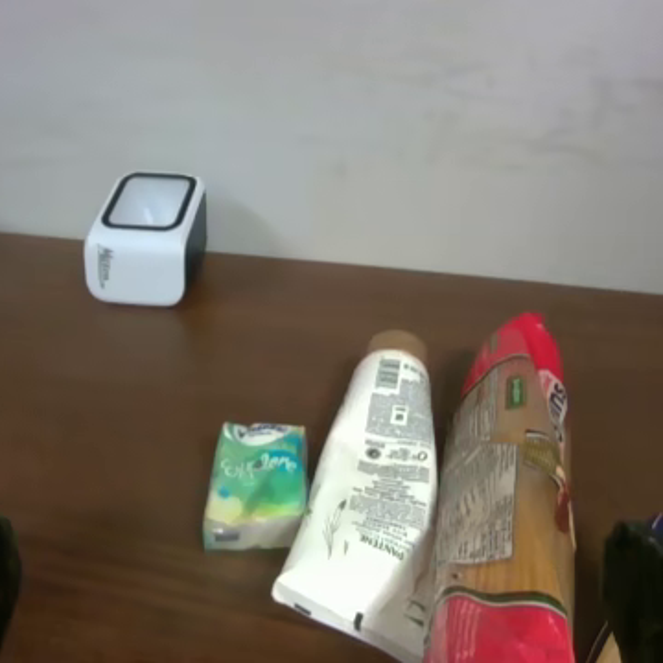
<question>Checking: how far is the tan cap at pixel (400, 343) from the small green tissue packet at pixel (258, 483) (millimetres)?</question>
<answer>My estimate is 140 mm.</answer>
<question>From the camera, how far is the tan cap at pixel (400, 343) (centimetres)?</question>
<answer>Around 39.1 cm.</answer>
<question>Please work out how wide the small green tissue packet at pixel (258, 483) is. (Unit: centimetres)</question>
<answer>About 4.9 cm, judging by the image.</answer>
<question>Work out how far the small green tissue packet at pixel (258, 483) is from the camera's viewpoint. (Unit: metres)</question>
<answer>Looks like 0.304 m.</answer>
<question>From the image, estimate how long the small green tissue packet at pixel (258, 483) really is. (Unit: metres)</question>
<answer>About 0.070 m.</answer>
